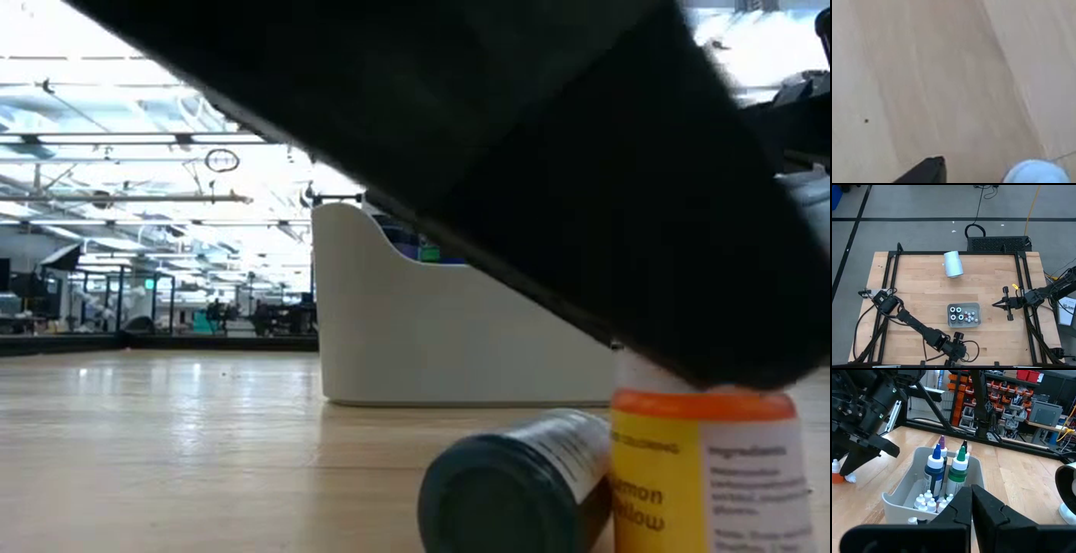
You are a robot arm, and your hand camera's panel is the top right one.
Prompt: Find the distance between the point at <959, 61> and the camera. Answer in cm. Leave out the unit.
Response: 14.4

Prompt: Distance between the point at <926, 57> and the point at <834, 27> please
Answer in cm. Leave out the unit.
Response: 3.6

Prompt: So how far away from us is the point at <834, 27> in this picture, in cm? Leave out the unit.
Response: 15.0

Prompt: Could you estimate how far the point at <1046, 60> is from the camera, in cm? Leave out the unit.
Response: 14.3

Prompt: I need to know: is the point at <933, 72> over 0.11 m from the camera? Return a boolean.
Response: true

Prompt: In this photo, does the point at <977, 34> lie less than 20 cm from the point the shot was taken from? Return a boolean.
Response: true

